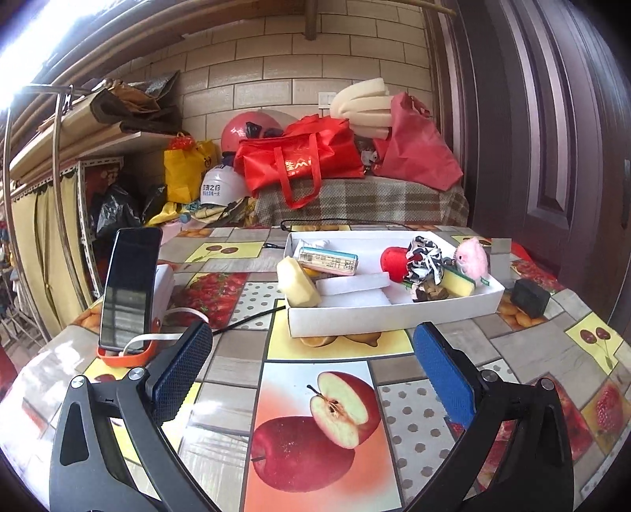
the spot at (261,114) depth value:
80 cm
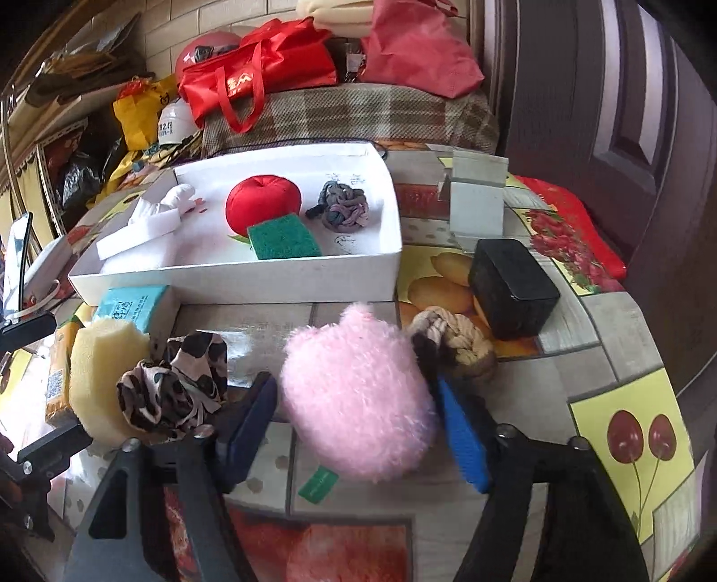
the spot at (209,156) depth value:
59 cm
